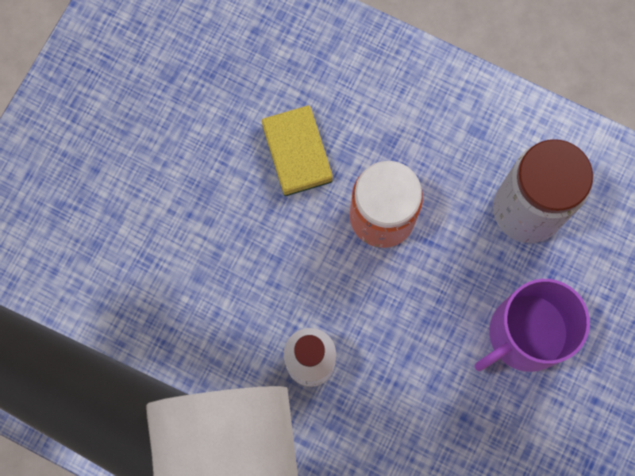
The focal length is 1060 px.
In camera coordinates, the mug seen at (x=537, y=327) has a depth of 1152 millimeters.
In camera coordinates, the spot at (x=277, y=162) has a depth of 1170 millimeters.
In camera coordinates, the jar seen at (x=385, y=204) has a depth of 1075 millimeters.
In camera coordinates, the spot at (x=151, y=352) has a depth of 1151 millimeters.
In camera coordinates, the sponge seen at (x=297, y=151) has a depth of 1173 millimeters.
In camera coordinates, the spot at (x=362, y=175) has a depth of 1081 millimeters.
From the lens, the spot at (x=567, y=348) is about 1114 millimeters away.
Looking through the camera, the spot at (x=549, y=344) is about 1148 millimeters away.
